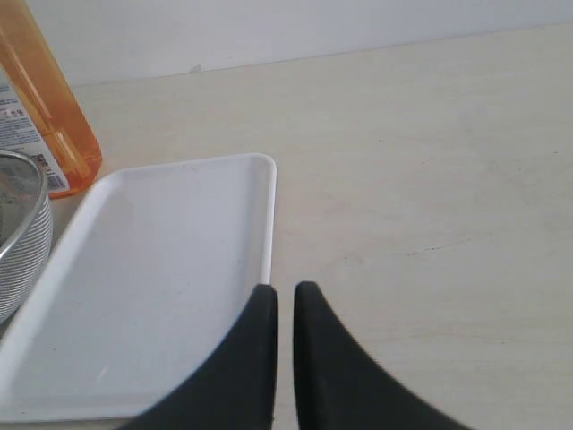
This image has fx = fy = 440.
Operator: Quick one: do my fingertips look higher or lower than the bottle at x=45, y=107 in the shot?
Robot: lower
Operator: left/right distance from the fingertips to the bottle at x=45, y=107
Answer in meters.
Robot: 0.22 to the left
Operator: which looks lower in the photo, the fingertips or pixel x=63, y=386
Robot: pixel x=63, y=386
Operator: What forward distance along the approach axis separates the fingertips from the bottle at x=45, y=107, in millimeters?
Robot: 325
